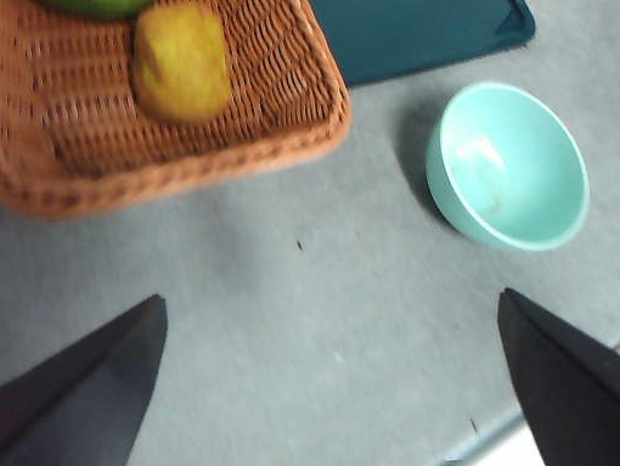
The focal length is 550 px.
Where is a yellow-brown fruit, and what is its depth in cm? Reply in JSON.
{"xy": [182, 60], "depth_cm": 30.7}
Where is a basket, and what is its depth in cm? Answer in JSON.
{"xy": [302, 112], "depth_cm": 34.6}
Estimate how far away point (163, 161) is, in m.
0.332
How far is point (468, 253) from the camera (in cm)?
40.6
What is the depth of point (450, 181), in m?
0.352
